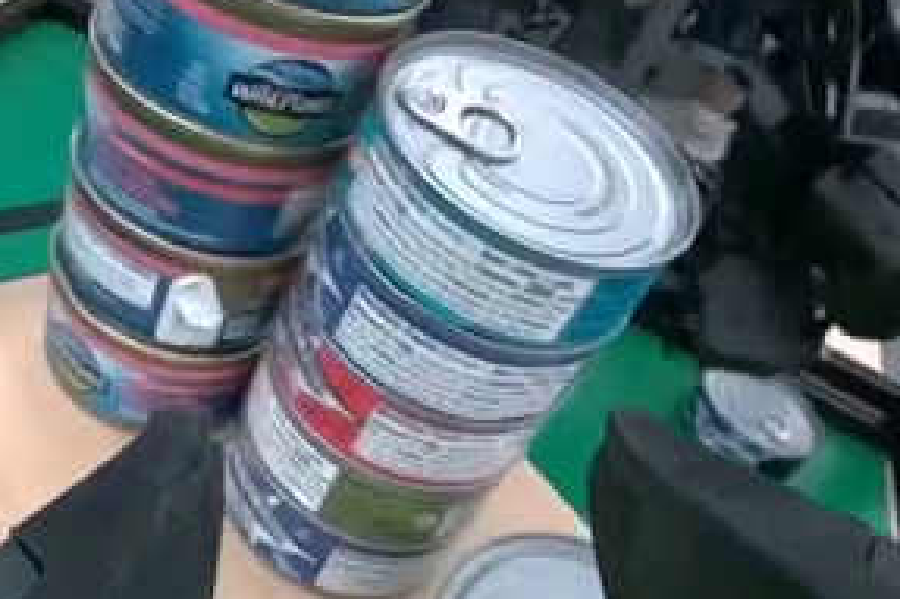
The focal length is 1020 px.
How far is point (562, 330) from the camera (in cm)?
24.0
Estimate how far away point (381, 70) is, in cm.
24.9
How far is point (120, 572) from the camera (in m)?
0.069
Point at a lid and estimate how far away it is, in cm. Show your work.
Position in the image: (518, 133)
Edges: (387, 67), (692, 234)
Span in pixels = √((692 - 387)² + (234 - 67)²) = 348 px
Real span ≈ 8.5 cm
Depth = focal length × real span / span in pixels = 1020 × 8.5 / 348 = 24.9 cm
